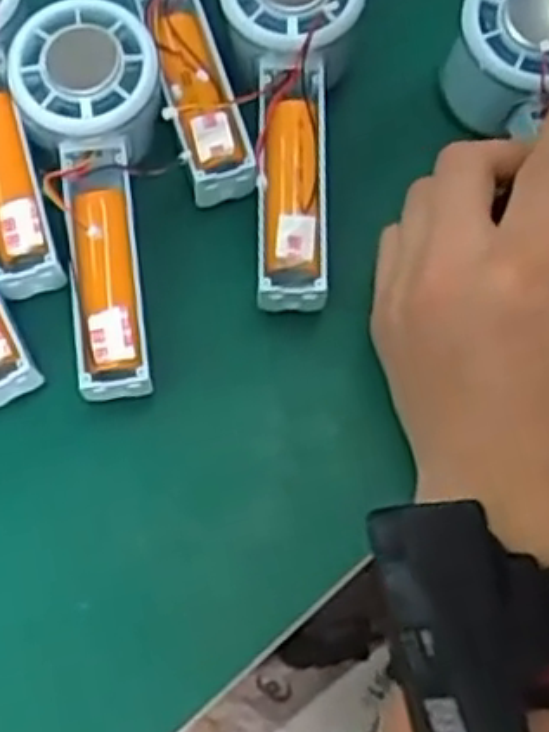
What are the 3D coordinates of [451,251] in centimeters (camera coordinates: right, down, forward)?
(5.8, -3.8, 34.1)

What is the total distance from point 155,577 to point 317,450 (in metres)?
0.077

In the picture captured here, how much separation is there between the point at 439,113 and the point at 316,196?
80 millimetres

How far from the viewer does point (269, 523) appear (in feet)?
1.309

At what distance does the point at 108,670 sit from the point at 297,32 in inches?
9.72

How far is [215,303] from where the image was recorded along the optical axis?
1.373 feet

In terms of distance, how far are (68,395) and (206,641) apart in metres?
0.105

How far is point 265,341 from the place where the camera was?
41.6 cm

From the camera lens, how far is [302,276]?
0.391m

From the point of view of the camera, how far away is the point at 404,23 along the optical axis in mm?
474

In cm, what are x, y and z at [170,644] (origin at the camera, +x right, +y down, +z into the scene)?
(-3.8, 9.8, 38.1)

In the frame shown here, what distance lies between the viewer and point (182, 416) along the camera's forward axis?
1.338 ft

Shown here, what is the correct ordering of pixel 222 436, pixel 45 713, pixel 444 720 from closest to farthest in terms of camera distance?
pixel 444 720
pixel 45 713
pixel 222 436

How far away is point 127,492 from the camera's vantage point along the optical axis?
1.310 feet

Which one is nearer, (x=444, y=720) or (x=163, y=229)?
(x=444, y=720)

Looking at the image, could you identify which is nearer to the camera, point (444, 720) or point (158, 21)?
point (444, 720)

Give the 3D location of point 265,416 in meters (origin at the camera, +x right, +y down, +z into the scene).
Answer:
(-0.004, 0.019, 0.410)

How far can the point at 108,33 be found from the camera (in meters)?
0.384

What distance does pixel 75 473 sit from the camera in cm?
39.9

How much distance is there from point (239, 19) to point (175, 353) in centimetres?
13.5

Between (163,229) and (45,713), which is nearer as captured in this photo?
(45,713)

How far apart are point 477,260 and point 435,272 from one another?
0.014m

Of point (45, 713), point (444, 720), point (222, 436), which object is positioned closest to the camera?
point (444, 720)
